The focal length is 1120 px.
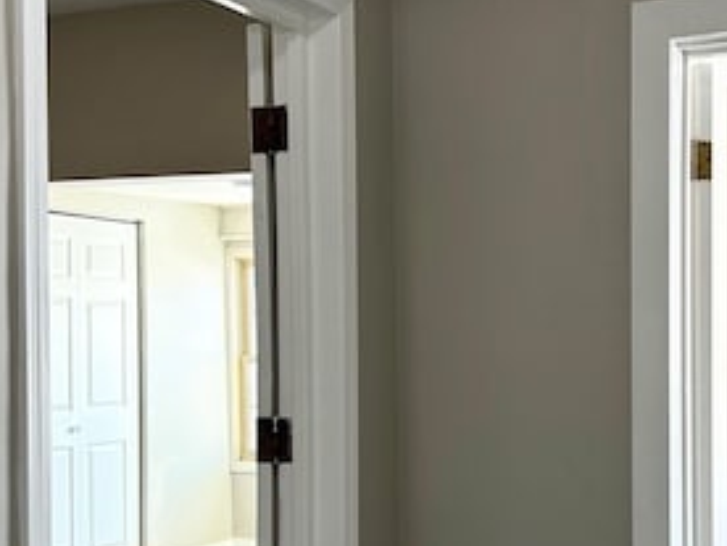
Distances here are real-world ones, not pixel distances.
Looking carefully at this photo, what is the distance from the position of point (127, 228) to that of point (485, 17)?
15.4ft

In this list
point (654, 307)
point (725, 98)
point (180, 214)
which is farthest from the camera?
point (180, 214)

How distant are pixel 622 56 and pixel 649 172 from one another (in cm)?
27

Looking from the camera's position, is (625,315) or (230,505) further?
(230,505)

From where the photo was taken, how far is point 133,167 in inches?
186

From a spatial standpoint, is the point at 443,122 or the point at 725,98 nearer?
the point at 443,122

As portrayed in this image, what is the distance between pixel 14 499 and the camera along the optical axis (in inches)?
67.1

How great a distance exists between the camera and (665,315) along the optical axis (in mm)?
2371

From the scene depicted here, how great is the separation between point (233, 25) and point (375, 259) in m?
2.17

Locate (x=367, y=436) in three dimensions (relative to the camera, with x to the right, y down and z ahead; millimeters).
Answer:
(10, 377, 2598)

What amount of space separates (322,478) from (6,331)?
97cm

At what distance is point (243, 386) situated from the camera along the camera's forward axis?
782 cm

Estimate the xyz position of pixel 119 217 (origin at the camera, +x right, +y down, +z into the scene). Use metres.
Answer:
(-1.41, -0.31, 6.97)

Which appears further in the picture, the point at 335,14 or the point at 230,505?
the point at 230,505

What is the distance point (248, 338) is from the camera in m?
7.77

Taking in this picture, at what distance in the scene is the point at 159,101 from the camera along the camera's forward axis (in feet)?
15.5

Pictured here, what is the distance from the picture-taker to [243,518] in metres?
7.74

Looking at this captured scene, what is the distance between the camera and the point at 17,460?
1713 millimetres

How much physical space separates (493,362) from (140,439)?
4.86m

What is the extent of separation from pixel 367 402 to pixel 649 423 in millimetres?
652

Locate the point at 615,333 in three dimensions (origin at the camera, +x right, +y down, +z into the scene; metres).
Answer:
(0.56, 0.13, 2.45)

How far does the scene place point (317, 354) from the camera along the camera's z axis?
252cm

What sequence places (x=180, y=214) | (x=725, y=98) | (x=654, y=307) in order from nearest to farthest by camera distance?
(x=654, y=307) → (x=725, y=98) → (x=180, y=214)
